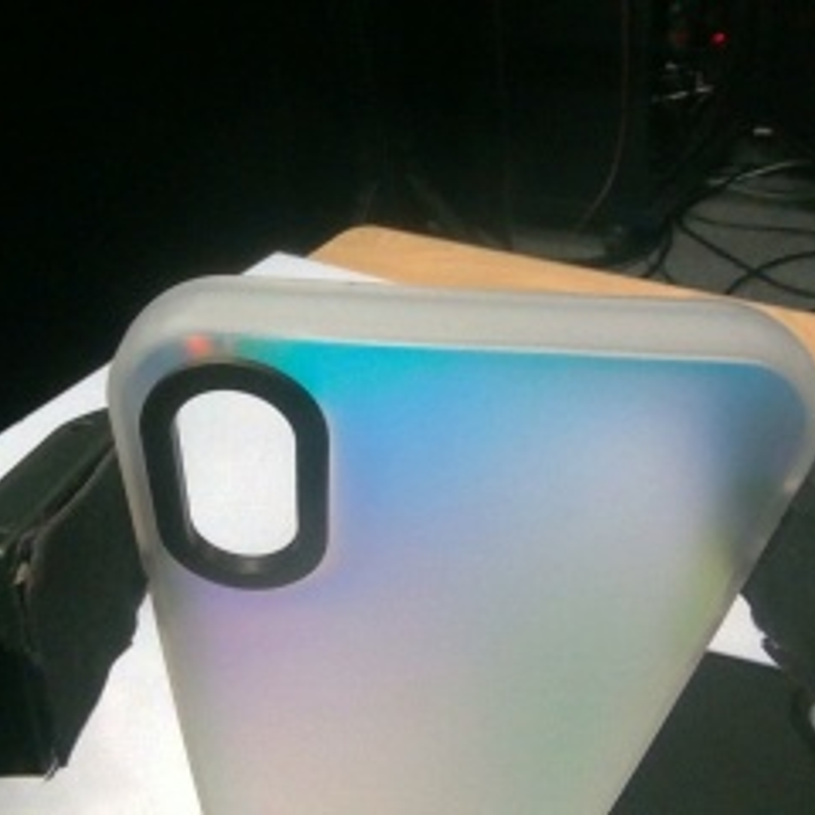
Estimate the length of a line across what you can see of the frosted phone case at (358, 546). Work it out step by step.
True size ~ 6.4 cm
Edge pixels: (140, 546), (762, 546)
Size in pixels = 762 - 140 = 622 px
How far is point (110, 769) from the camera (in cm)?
29.3
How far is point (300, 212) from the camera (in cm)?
156.2
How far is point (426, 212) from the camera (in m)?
1.608
